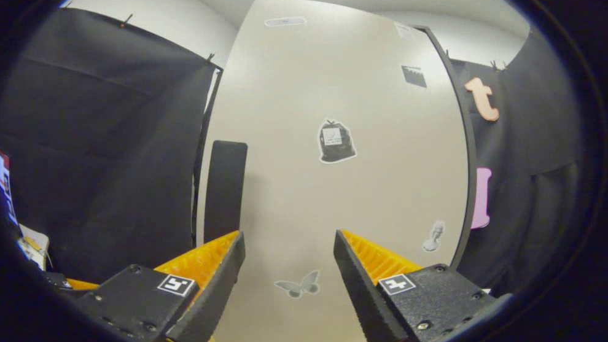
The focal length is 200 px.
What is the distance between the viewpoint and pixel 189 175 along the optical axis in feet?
2.648

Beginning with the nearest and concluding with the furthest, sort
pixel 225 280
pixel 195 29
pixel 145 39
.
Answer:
pixel 225 280 → pixel 145 39 → pixel 195 29

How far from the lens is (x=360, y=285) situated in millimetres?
85

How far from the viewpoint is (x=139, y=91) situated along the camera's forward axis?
569mm

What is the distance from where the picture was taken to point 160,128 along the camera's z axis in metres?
0.648

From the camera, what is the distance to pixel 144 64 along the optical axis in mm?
513

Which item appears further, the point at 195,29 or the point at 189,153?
the point at 195,29

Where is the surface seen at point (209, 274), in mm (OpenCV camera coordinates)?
(-49, 66, 84)

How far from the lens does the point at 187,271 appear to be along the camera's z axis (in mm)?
80

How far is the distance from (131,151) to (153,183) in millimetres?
188

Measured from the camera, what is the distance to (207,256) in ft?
0.336

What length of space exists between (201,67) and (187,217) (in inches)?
34.71

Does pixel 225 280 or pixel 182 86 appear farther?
pixel 182 86

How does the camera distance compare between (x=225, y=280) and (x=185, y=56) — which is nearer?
(x=225, y=280)

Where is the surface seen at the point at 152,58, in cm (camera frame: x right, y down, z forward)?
(-67.3, -57.0, 53.4)

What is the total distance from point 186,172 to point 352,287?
0.901 m

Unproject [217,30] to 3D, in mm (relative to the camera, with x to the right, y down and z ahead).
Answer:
(-818, -1563, 1304)

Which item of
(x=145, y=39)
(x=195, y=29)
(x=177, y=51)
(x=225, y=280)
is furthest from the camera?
(x=195, y=29)

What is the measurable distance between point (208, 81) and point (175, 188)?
0.653 m

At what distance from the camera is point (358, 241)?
0.417 feet

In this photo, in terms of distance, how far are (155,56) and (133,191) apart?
2.287 feet

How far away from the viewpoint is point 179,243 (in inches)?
28.67

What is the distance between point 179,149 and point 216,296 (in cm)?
85.8
